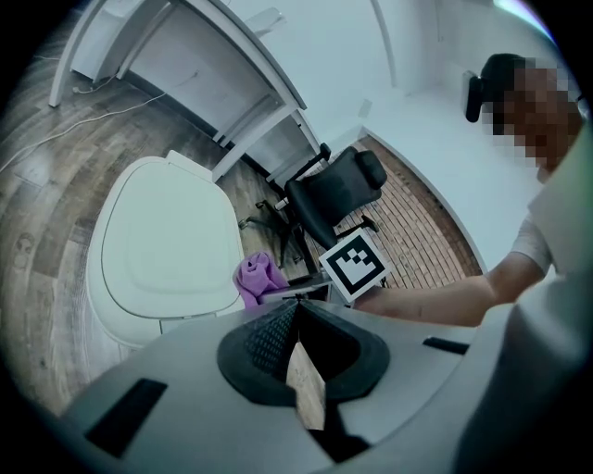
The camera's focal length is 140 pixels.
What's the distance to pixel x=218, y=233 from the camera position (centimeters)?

The depth is 20.6 cm.

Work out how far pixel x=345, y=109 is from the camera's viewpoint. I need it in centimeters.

About 122.2 cm from the camera.

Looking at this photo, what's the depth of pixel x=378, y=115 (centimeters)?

It's roughly 131.5 cm from the lens.

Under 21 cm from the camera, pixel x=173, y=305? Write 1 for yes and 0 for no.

1

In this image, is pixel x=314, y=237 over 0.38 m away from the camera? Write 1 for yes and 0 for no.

1

